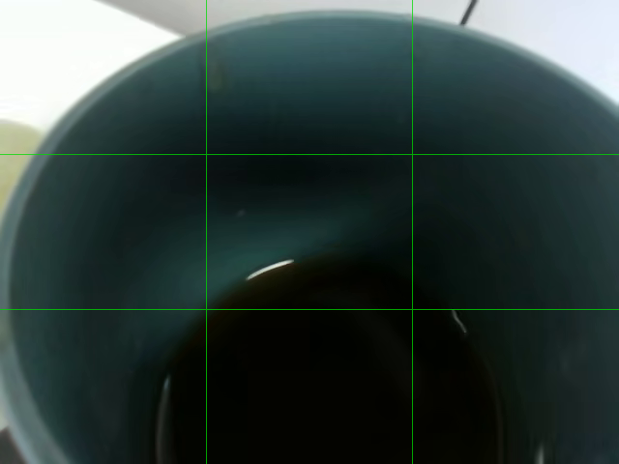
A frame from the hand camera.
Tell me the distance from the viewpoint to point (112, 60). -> The range from the camera to point (112, 60) is 0.341 m.
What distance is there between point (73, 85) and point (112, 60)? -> The segment joining point (73, 85) and point (112, 60) has a length of 0.028 m.
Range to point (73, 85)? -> The range from the camera to point (73, 85) is 0.328 m.
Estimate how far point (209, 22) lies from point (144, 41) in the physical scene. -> As the crow flies, point (144, 41) to point (209, 22) is 0.046 m.
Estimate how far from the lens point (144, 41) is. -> Looking through the camera, point (144, 41) is about 0.351 m away.
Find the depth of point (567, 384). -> The scene depth at point (567, 384) is 0.102 m.
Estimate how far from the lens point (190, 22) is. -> The scene depth at point (190, 22) is 0.370 m.
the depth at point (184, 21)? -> Looking through the camera, point (184, 21) is about 0.369 m away.
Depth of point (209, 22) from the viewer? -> The scene depth at point (209, 22) is 0.373 m.
